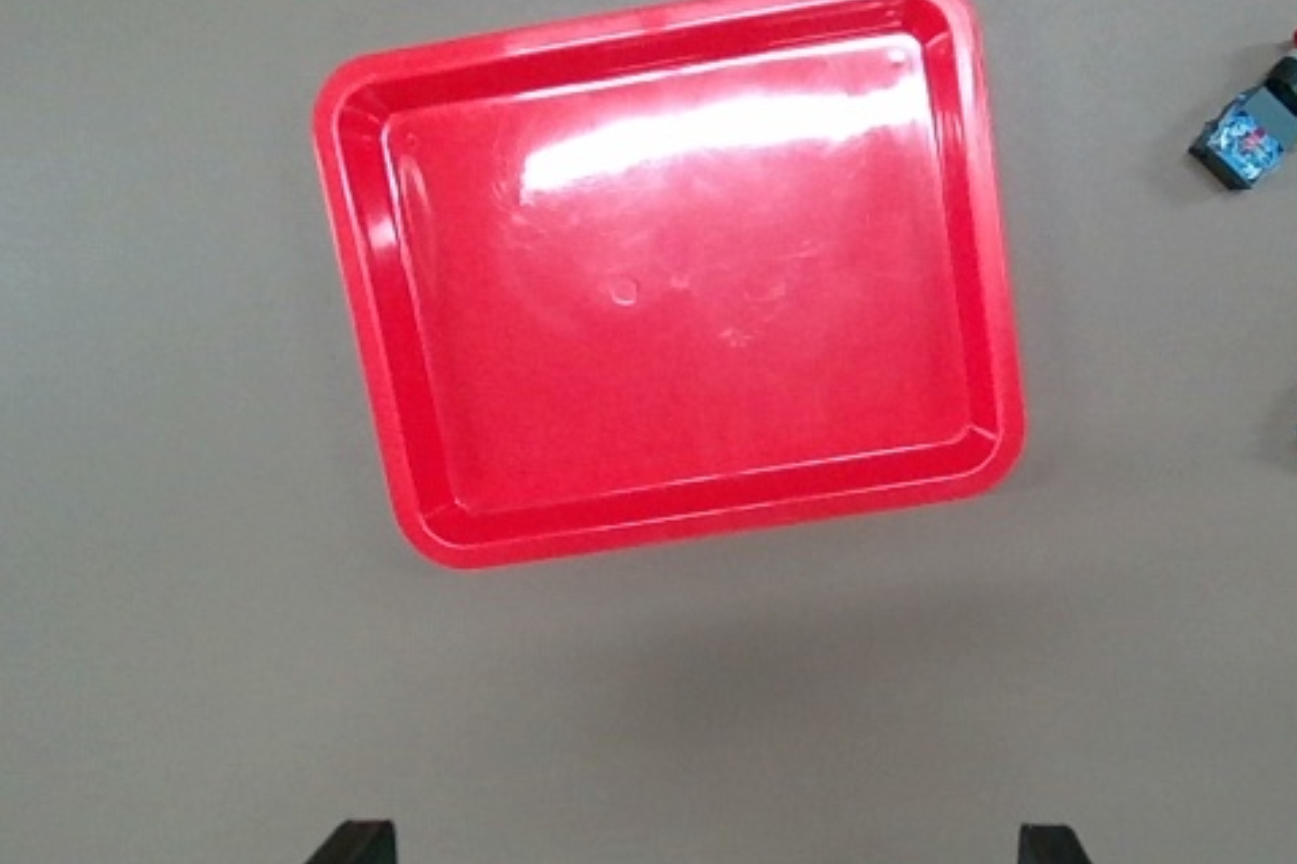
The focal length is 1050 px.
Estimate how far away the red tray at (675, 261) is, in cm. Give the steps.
Physical size ≈ 33.2 cm
Opposite edges: (352, 324), (999, 221)
Size in pixels = √((999 − 352)² + (324 − 221)²) = 655 px
Depth = focal length × physical size / size in pixels = 1050 × 33.2 / 655 = 53.2 cm
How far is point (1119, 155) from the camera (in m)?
0.543
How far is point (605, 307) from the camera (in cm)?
55.9
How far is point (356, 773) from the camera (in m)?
0.607
